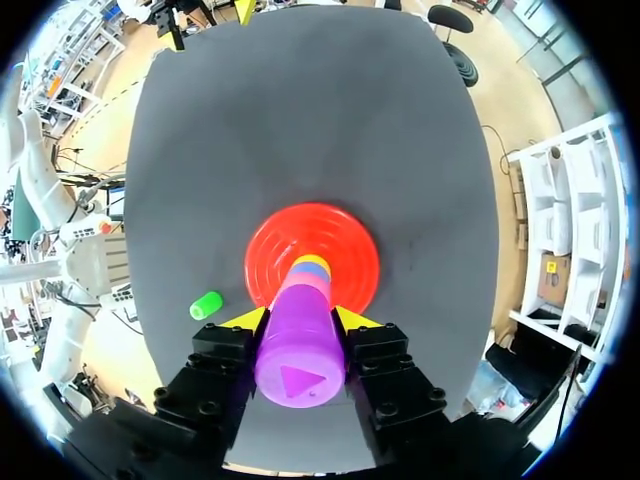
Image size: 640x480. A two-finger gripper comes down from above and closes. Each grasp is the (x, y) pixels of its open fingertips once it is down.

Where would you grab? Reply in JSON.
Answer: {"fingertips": [[199, 290], [218, 318]]}

